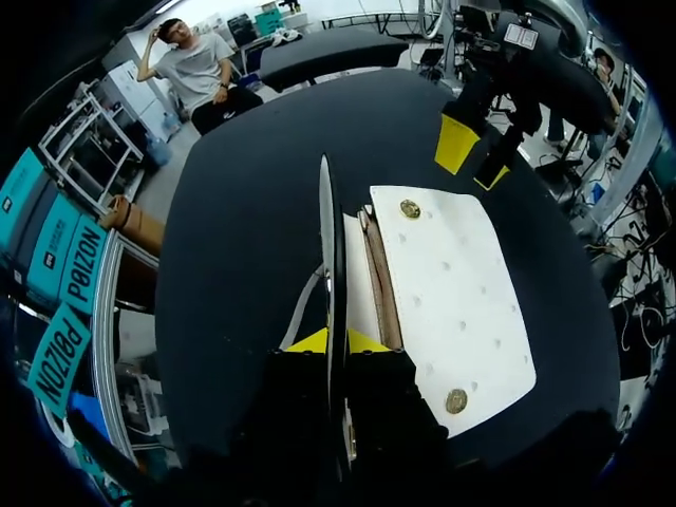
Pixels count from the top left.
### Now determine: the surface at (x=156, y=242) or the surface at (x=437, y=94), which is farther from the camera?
The surface at (x=156, y=242)

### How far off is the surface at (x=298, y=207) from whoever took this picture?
30.4 cm

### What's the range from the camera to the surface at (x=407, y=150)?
31.3 cm

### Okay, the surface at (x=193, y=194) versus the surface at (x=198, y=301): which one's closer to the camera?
The surface at (x=198, y=301)

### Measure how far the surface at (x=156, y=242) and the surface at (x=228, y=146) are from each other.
65.0 cm

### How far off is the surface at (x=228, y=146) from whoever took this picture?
44.3 cm

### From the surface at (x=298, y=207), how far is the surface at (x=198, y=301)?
20.2 cm

